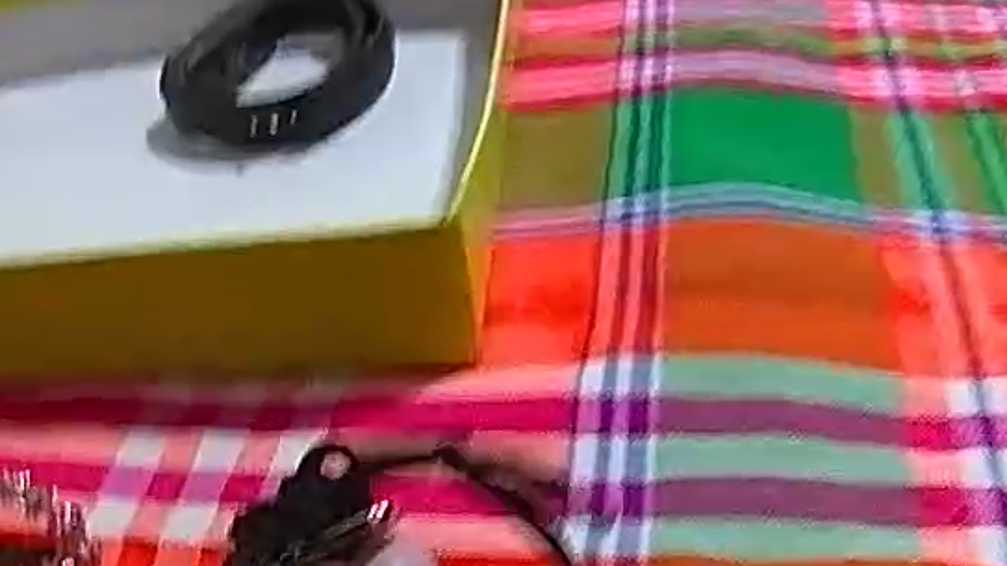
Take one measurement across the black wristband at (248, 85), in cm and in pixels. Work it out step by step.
Physical size ≈ 5.9 cm
Edge pixels: (171, 116), (390, 29)
Size in pixels = √((390 - 171)² + (116 - 29)²) = 236 px
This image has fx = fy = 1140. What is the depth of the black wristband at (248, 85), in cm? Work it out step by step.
Depth = focal length · physical size / size in pixels = 1140 · 5.9 / 236 = 28.5 cm
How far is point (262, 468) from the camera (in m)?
0.199
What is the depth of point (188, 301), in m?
0.204
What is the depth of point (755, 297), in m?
0.208
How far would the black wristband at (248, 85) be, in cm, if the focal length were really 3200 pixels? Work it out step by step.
Depth = focal length · physical size / size in pixels = 3200 · 5.9 / 236 = 80.0 cm
